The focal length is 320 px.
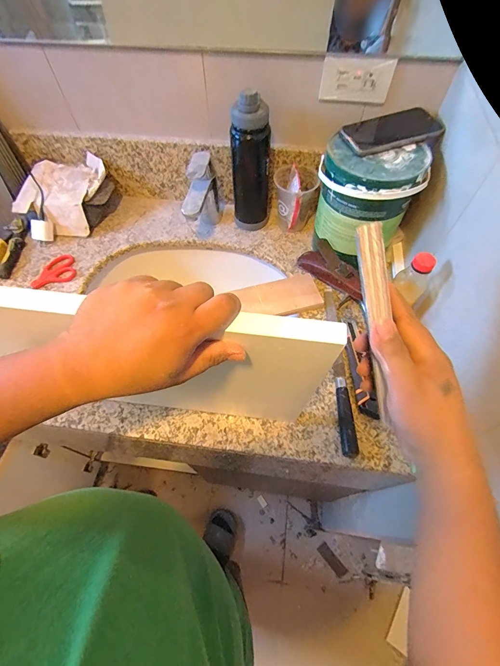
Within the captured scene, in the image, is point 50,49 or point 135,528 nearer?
point 135,528

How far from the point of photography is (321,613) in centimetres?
108.7

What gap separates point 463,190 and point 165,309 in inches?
19.40

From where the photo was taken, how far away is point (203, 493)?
1.250 metres

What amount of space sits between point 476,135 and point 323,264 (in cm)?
29.6

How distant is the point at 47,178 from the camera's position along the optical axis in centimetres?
75.2

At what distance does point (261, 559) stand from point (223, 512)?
0.224 m

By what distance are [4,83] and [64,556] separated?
88.7cm

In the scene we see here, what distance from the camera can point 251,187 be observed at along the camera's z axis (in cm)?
69.3

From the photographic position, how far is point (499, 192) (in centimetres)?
39.3

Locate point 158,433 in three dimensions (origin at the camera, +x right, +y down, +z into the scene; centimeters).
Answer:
(-15.0, 16.6, 52.3)

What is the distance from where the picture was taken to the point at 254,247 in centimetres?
73.8

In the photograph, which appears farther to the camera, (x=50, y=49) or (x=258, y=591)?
(x=258, y=591)

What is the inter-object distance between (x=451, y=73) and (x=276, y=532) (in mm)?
1392

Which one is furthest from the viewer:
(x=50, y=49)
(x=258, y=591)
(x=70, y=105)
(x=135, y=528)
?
(x=258, y=591)

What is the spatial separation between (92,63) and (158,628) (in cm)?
86.9

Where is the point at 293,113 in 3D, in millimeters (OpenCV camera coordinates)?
(85, -429, 622)

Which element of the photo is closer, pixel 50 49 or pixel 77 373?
pixel 77 373

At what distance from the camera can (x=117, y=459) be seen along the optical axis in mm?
1177

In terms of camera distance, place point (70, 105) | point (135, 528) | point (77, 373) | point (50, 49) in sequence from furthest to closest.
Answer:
point (70, 105), point (50, 49), point (135, 528), point (77, 373)

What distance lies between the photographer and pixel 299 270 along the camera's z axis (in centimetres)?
69.6

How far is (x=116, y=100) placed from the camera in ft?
2.300

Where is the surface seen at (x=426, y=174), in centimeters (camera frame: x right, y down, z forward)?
(29.4, -26.4, 53.1)
